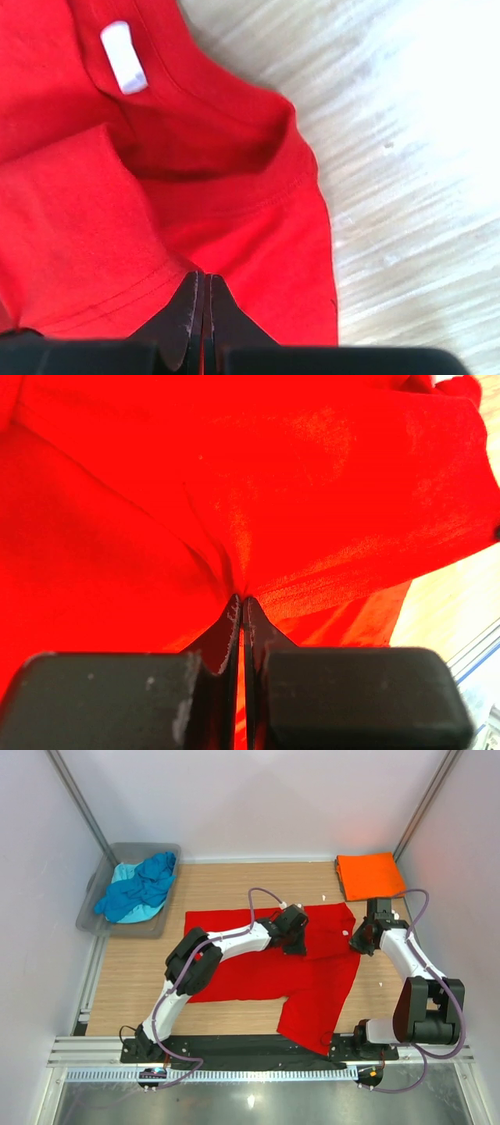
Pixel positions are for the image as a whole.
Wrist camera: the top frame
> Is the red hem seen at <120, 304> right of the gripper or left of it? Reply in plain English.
To center on the red hem seen at <120, 304>, the arm must translate left.
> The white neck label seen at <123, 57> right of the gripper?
no
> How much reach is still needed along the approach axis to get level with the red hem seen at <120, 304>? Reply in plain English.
The approach depth from the fingertips to the red hem seen at <120, 304> is about 2.2 cm.
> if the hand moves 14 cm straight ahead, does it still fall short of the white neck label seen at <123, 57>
no
